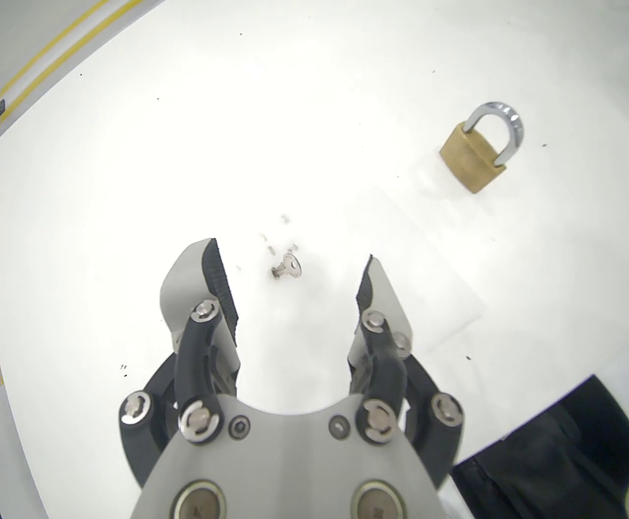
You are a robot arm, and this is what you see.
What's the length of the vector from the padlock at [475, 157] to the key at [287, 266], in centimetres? Roughly 15.9 centimetres.
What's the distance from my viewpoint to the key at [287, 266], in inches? Estimated at 7.5 inches.
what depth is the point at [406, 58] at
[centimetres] I'd estimate 20.9 centimetres.
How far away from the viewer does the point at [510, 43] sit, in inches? The point at [510, 43] sits about 7.6 inches away.
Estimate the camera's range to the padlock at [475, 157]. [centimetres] Its depth is about 16.0 centimetres.
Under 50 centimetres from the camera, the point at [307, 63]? Yep.
